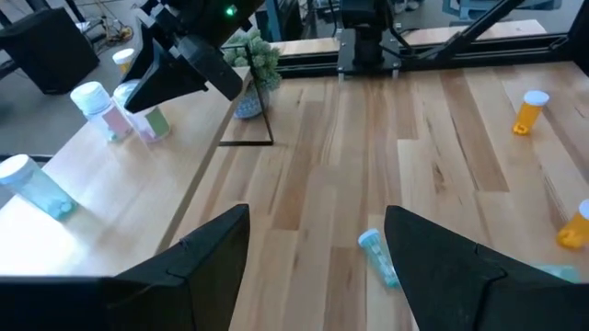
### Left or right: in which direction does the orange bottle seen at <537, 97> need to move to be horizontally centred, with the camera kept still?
Left

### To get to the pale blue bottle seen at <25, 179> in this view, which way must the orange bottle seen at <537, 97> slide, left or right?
Left

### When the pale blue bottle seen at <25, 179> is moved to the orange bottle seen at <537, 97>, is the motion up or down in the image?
Up

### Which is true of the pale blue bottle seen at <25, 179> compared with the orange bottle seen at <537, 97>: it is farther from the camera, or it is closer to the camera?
Closer

